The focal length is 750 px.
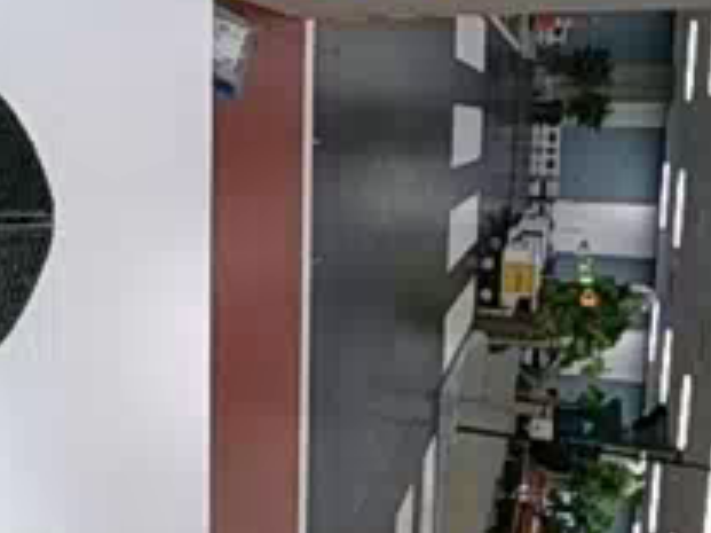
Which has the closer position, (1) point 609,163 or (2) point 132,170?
(2) point 132,170

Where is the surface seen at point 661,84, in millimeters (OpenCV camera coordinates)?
(4803, -2898, 11964)

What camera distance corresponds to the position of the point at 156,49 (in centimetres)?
41.6

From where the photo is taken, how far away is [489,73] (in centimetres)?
866.1

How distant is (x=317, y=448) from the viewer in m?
3.601

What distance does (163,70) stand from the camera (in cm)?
42.6

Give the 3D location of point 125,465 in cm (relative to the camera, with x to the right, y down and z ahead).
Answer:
(-13.5, 11.6, 43.3)

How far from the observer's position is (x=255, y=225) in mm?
2706

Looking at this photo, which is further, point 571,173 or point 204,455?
point 571,173

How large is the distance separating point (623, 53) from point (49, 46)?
42.556ft

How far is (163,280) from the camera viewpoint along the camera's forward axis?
0.452 meters

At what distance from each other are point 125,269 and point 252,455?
8.366ft

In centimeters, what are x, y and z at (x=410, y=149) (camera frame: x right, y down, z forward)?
(35.9, -79.4, 503.5)

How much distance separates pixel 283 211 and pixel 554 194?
9903 millimetres

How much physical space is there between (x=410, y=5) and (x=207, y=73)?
2.039 meters

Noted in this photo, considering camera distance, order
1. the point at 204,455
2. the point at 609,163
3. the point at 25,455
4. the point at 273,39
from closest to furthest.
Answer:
1. the point at 25,455
2. the point at 204,455
3. the point at 273,39
4. the point at 609,163

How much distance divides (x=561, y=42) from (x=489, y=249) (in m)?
4.675

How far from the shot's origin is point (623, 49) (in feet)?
39.594

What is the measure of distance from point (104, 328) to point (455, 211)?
666.8 centimetres

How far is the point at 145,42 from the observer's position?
0.405 meters

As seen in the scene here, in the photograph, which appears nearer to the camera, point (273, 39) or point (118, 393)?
point (118, 393)

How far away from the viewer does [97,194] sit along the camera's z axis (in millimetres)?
380

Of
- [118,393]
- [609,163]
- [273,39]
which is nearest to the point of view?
[118,393]
